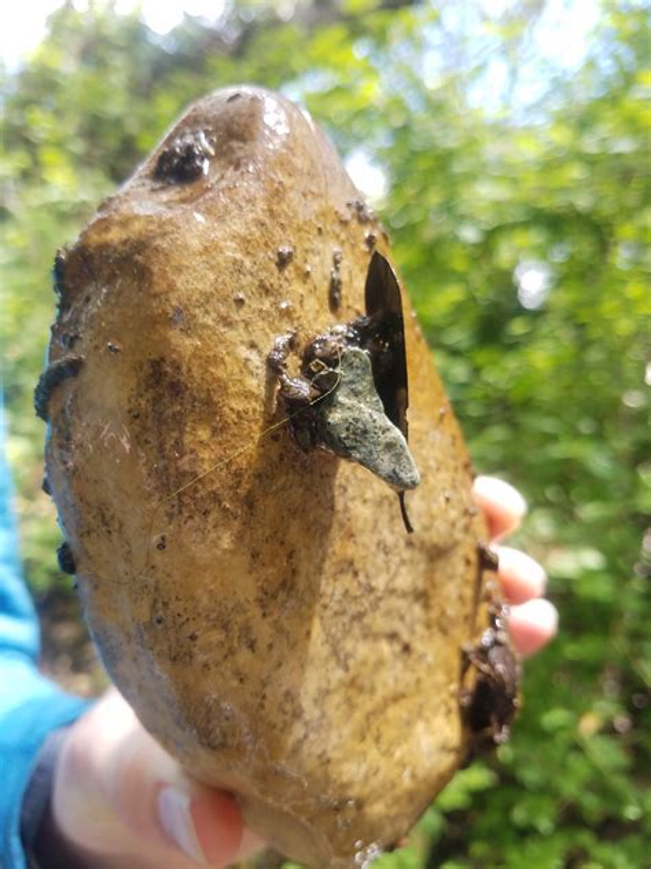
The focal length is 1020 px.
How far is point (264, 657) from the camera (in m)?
0.217
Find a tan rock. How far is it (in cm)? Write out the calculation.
Position in the image: (271, 521)
Edge pixels: (172, 131), (348, 862)
Apparent span = √((348 − 172)² + (862 − 131)²) = 752 px
Physical span ≈ 16.0 cm
Distance from the camera = focal length × physical span ÷ apparent span = 1020 × 16.0 ÷ 752 = 21.7 cm
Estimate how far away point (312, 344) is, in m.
0.218
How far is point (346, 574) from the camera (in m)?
0.234
